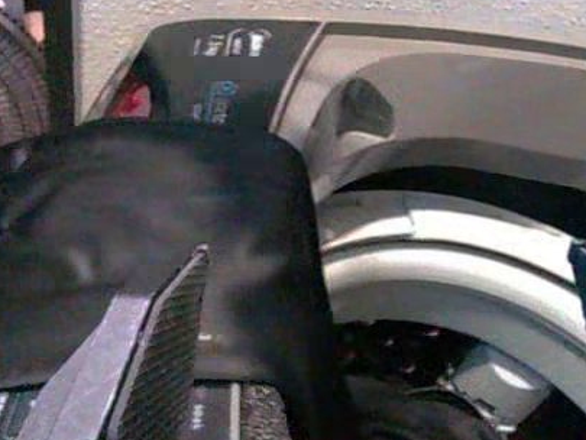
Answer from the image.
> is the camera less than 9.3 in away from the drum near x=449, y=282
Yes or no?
no
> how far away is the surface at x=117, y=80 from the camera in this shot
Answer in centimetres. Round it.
Roughly 36 cm.
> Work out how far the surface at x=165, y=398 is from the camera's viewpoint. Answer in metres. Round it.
0.09 m or so.
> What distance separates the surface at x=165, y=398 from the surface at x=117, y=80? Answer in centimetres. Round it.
About 30 cm apart.
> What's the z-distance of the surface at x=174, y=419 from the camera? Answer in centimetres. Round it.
The camera is 9 cm from the surface at x=174, y=419.
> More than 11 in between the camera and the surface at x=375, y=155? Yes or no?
yes
